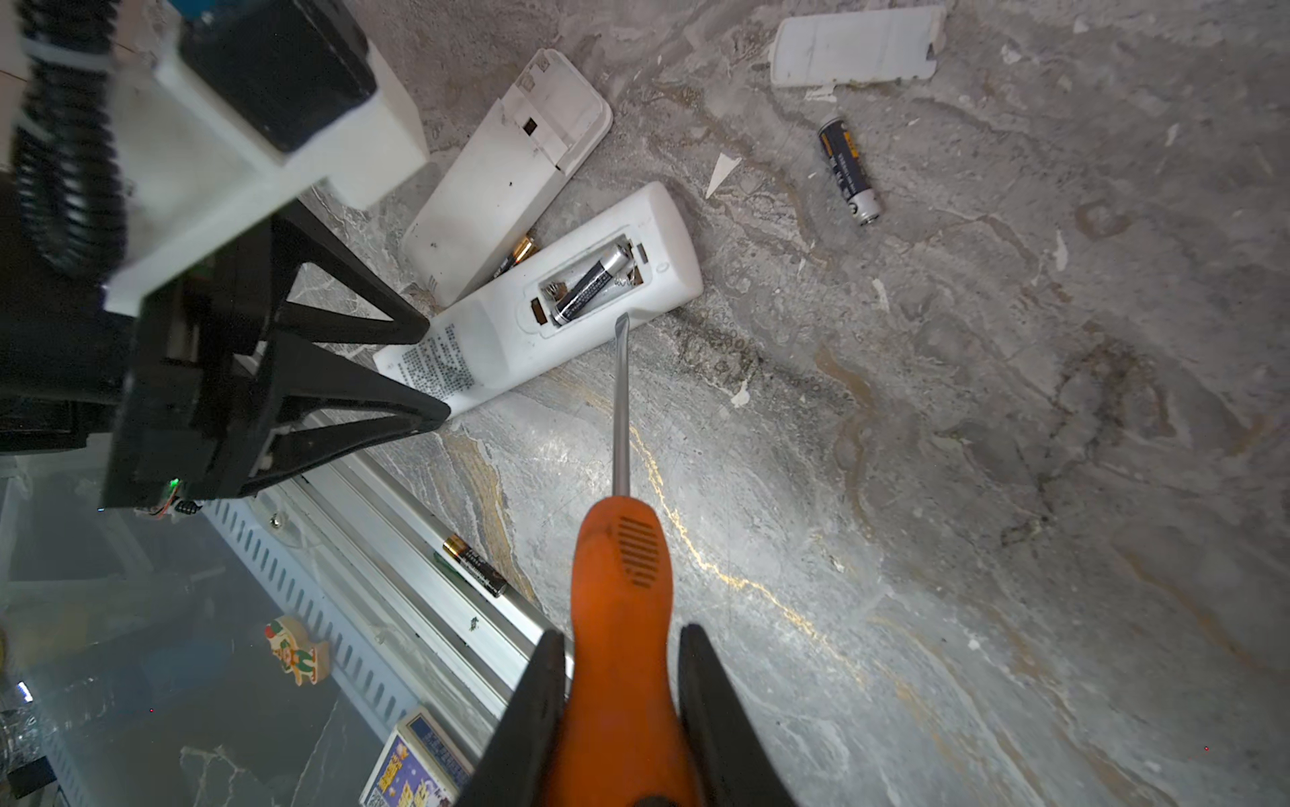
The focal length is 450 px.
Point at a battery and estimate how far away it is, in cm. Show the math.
Position in the image: (835, 136)
Endpoints: (828, 121), (869, 222)
Size in pixels = √((869 − 828)² + (222 − 121)²) = 109 px
Real size ≈ 4.1 cm
Depth = focal length × real size ÷ size in pixels = 450 × 4.1 ÷ 109 = 16.9 cm
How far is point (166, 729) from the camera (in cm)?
37.8
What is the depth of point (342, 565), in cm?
29.4
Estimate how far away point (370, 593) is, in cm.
28.5
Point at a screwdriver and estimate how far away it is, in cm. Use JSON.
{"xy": [620, 758], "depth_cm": 6.2}
